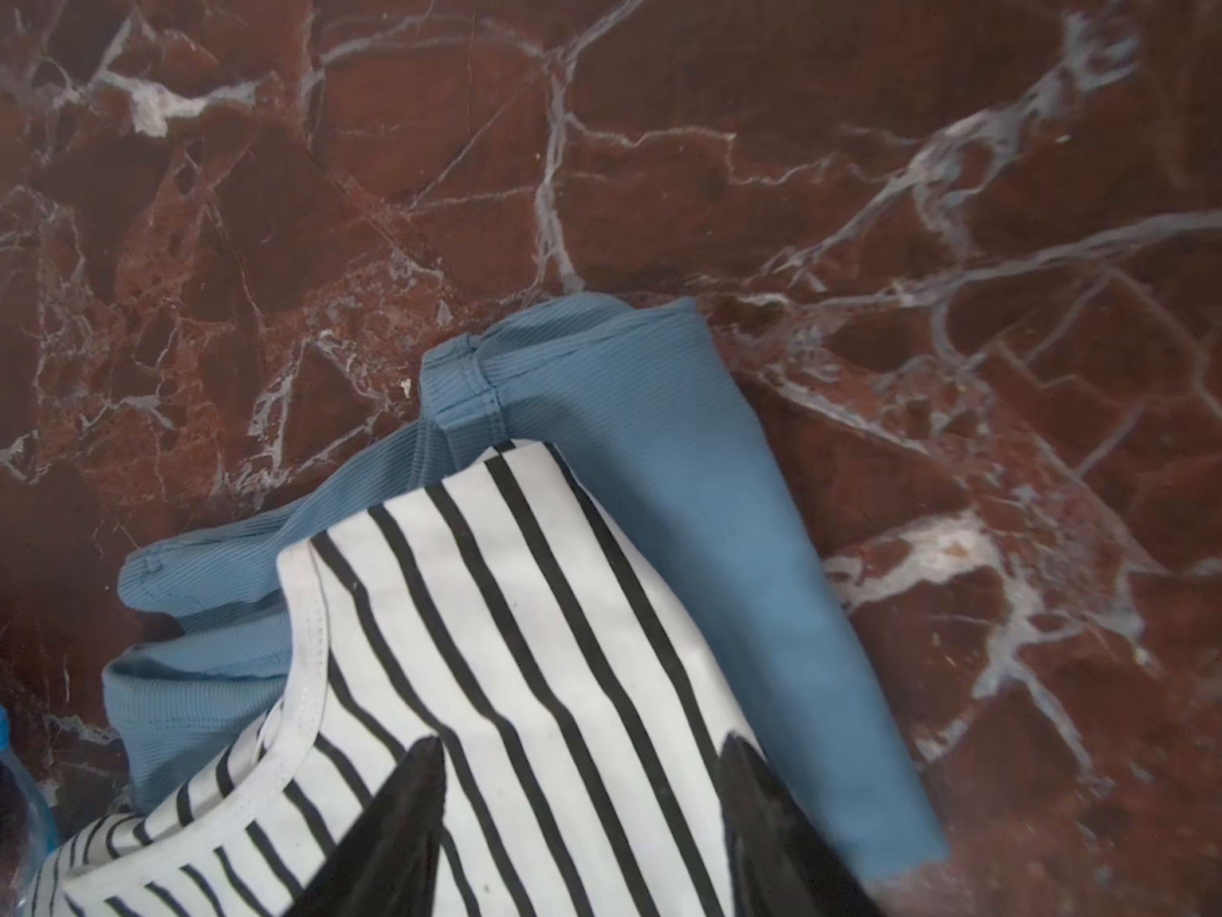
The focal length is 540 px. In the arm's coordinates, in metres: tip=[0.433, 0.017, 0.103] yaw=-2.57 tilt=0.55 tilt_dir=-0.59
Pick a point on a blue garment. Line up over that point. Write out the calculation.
Blue garment: pixel (602, 377)
Spot straight below the gripper: (628, 653)
Error right in the picture ≈ -0.008 m
Error up in the picture ≈ 0.076 m
Picture right, in the arm's axes = (cos(yaw), sin(yaw)) = (cos(-2.57), sin(-2.57)) = (-0.841, -0.541)
Picture up, in the arm's axes = (-sin(yaw), cos(yaw)) = (0.541, -0.841)
Move = error right × picture right + error up × picture up = -0.008 × (-0.841, -0.541) + 0.076 × (0.541, -0.841) = (0.048, -0.060) m
Goal = tip + move = (0.433, 0.017) + (0.048, -0.060) = (0.481, -0.043) m
Length of the move = √(0.048² + (-0.060)²) = 0.077 m
Lined up to begin with (within 0.02 m)? 0.077 ≥ 0.02, so no
